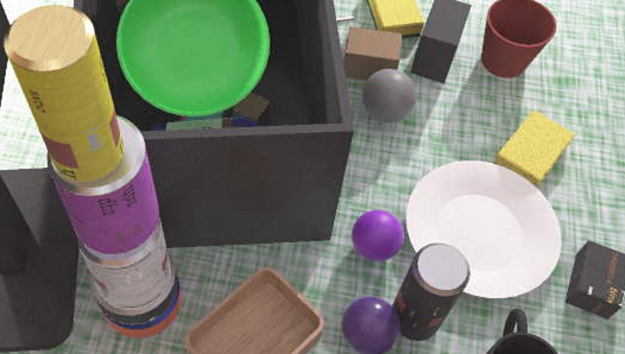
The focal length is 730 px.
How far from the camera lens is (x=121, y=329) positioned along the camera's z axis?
29.14 inches

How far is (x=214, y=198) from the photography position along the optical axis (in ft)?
2.392

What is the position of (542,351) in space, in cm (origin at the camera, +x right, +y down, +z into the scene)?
(21.8, 16.5, 71.7)

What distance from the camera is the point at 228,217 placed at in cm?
76.7

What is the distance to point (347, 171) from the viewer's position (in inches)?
34.87

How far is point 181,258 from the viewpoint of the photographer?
81.0cm

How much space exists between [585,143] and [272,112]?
1.285 ft

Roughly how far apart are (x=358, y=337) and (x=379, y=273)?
0.107 meters

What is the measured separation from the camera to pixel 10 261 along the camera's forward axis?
745mm

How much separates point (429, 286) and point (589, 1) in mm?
601

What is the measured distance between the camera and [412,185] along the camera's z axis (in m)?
0.882

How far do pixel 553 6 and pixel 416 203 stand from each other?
0.407 metres

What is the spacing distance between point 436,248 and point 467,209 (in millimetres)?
189

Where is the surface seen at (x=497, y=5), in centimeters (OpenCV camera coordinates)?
(23.7, -22.1, 94.7)

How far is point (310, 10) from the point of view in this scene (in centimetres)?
84.7

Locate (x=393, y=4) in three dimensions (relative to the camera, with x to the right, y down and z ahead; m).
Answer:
(0.111, -0.236, 0.997)

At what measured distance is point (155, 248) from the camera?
62.9 centimetres
